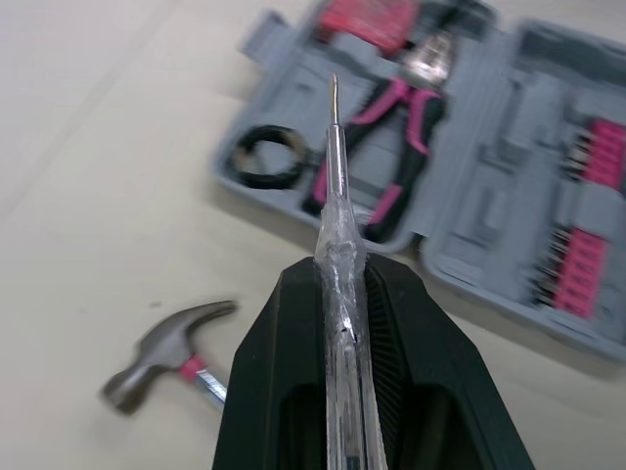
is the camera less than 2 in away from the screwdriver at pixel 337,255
no
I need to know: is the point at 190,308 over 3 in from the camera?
yes
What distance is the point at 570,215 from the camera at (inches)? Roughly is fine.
around 8 in
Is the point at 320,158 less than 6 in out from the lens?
no
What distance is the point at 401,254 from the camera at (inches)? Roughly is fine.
around 8 in
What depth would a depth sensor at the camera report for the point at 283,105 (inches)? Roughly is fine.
around 10 in
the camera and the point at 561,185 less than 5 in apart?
no
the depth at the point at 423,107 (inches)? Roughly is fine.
around 9 in
